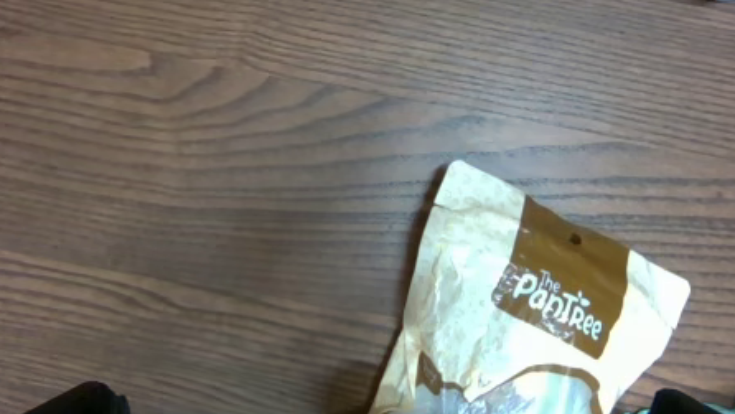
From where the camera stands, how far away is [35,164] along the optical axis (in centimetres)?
30.0

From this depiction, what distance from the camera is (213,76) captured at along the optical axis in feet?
0.983

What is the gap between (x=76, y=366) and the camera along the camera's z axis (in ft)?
0.973

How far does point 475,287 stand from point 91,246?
21.0cm

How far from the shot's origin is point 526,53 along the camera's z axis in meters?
0.297

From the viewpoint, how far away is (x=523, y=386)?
0.258 metres

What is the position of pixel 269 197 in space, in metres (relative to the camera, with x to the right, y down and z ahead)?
(-0.054, -0.005, 0.297)

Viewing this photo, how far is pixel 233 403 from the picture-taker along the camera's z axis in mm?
294

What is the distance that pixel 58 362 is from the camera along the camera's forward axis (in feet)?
0.974

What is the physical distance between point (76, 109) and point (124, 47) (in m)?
0.044

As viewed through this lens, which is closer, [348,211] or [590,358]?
[590,358]

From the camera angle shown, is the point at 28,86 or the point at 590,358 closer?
the point at 590,358

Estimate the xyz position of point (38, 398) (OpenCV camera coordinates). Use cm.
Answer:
(-18.4, 10.7, 29.7)

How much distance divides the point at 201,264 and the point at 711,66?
30.4 centimetres

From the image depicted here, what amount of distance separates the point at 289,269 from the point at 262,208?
0.120 ft

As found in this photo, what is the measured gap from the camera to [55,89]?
30.1 cm

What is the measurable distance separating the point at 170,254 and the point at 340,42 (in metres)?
0.151

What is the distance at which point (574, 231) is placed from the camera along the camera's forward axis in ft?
0.918

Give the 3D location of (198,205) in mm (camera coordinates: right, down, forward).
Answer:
(-93, -1, 298)

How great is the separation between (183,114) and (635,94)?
250mm
